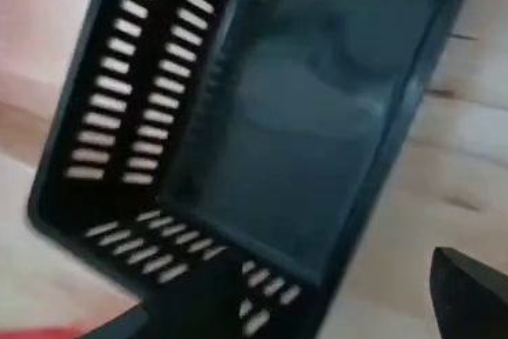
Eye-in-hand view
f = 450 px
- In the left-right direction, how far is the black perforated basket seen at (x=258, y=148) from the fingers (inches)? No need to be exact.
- 1 in left, approximately.
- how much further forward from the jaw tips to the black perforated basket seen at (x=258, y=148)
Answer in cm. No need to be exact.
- That'd be 9 cm.
